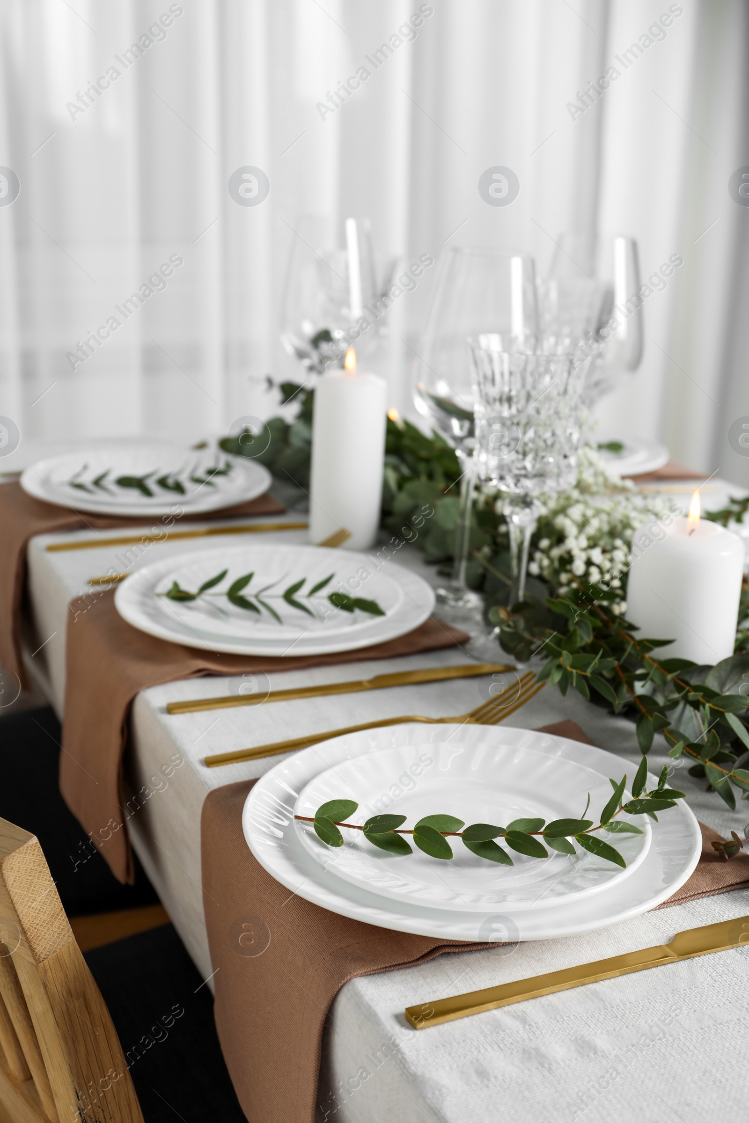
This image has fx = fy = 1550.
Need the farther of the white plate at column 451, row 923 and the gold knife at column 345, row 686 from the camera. The gold knife is deeper.
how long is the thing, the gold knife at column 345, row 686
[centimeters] 24 centimeters, roughly.
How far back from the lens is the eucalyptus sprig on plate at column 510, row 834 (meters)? The camera is 0.81 meters from the eucalyptus sprig on plate at column 510, row 834.
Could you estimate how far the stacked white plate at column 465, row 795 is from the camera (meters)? Depth: 0.88 meters.
